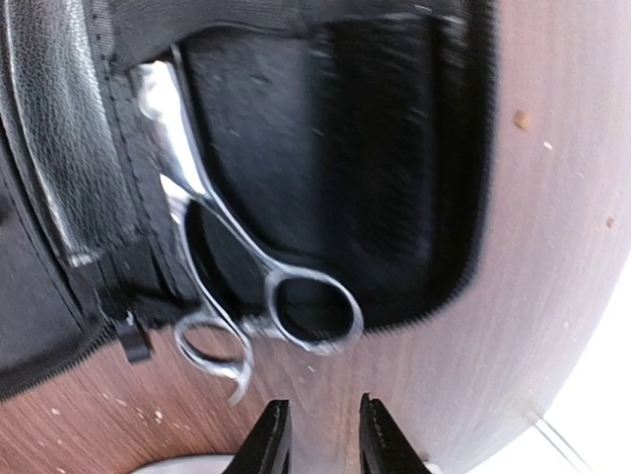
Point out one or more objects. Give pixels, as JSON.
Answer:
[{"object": "open black case", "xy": [394, 148]}]

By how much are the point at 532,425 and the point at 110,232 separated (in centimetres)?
69.0

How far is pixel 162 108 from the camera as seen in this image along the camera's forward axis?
0.220 ft

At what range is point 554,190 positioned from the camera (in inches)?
6.19

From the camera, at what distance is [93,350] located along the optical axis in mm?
83

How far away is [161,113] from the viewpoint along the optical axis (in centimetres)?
6.7

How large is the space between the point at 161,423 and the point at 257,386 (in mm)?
50

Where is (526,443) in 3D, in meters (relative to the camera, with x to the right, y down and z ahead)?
(0.412, 0.416, 0.488)

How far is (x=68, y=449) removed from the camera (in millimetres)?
112

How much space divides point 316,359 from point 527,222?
0.131 metres

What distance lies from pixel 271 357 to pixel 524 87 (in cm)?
15.9

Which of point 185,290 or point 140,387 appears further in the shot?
point 140,387

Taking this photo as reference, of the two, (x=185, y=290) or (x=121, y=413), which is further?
(x=121, y=413)

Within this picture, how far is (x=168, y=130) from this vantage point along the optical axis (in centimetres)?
7.0

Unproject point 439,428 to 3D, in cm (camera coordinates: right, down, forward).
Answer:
(10.0, 16.3, 23.8)

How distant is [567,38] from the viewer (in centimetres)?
11.6

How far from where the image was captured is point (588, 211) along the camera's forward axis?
18.9 centimetres

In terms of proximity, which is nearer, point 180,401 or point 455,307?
point 180,401
